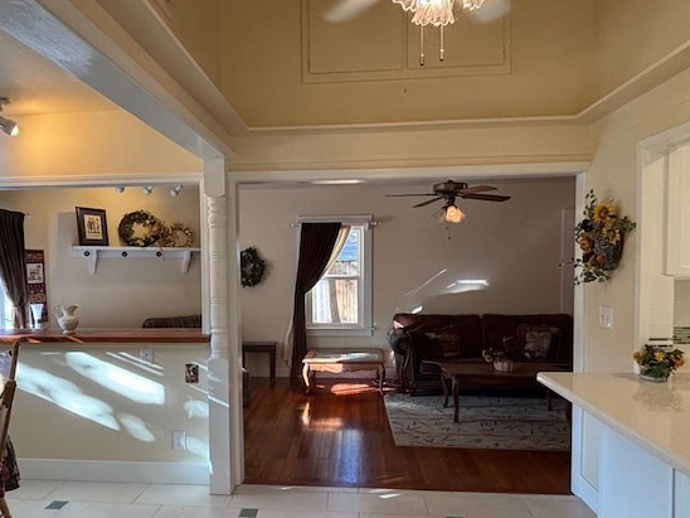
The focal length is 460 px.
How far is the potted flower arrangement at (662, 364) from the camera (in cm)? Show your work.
Edges: (634, 360), (685, 360)
Physical size ~ 24.0 cm
Apparent size = 685 - 634 = 51 px
Depth = focal length * physical size / apparent size = 460 * 24.0 / 51 = 216.5 cm
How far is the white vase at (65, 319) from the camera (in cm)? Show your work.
Edges: (67, 305), (67, 334)
Physical size ~ 20.6 cm
Apparent size = 334 - 305 = 29 px
Depth = focal length * physical size / apparent size = 460 * 20.6 / 29 = 326.8 cm
